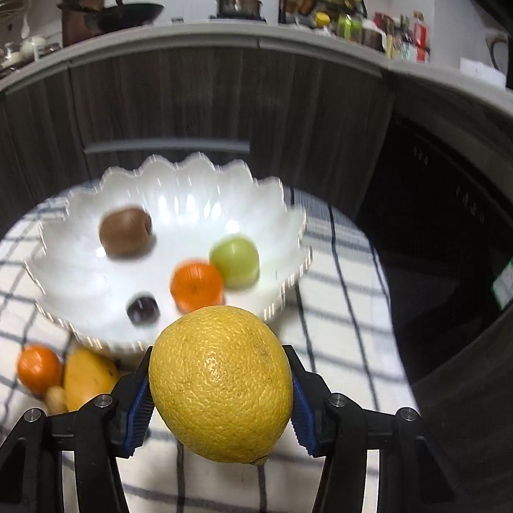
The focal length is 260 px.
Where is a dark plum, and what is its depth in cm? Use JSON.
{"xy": [142, 311], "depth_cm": 21.5}
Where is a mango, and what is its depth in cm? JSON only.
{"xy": [88, 382], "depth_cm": 16.2}
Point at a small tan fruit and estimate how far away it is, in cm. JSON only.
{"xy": [57, 399], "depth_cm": 16.0}
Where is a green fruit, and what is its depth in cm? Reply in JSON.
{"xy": [235, 262], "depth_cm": 23.0}
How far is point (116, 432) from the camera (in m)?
0.06
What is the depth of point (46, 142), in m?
0.69
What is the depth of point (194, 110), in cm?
61.9
